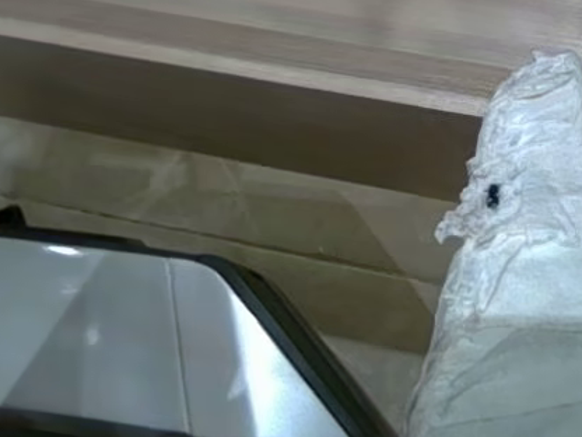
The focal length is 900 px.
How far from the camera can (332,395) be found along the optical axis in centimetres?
46.7

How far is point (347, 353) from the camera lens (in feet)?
2.25

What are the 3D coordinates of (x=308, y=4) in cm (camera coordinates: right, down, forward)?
(0.9, -10.9, 46.7)

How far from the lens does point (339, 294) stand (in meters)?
0.69

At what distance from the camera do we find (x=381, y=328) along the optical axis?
67.8cm

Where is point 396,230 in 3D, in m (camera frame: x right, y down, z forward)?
(0.079, 0.009, 0.680)

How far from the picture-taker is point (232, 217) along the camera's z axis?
726mm

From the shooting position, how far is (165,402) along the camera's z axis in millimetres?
480

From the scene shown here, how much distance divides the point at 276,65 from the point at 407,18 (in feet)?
0.63

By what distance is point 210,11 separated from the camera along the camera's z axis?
1.587ft

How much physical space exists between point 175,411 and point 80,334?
6.5 cm

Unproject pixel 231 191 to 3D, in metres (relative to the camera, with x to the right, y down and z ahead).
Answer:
(-0.042, -0.022, 0.729)

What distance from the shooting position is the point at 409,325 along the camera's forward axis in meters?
0.67

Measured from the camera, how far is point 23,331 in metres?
0.51
